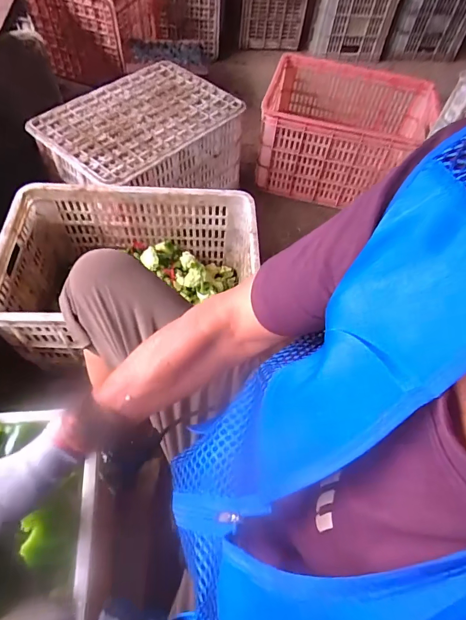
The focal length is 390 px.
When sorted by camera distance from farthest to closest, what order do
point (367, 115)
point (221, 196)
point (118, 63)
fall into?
point (118, 63) > point (367, 115) > point (221, 196)

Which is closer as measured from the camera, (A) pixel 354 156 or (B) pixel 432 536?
(B) pixel 432 536

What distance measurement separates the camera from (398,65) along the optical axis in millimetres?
1883

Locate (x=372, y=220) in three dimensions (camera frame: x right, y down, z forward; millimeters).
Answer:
(95, -61, 264)

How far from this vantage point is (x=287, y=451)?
0.784ft

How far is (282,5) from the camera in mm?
1748

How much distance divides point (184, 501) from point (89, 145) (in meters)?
0.928

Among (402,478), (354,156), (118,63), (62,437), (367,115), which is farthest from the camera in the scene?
(118,63)

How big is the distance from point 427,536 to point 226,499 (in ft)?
0.521

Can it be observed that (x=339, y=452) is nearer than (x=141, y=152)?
Yes

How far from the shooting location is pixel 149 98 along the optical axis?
1115mm

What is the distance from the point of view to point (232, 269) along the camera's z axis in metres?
1.103

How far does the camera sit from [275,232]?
4.388 feet

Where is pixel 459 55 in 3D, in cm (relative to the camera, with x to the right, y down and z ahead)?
(109.4, -123.3, 187.3)

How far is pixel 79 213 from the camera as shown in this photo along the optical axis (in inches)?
37.44

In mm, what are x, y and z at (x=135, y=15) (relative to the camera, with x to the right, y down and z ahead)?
(-390, -1176, 1547)

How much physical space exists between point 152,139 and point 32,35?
0.624 metres

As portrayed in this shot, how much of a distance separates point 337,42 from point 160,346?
79.66 inches

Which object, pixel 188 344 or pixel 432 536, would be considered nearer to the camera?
pixel 432 536

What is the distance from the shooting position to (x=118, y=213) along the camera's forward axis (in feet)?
3.140

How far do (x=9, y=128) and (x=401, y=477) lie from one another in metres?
1.567

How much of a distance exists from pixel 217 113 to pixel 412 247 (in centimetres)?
102.5

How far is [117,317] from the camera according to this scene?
19.99 inches
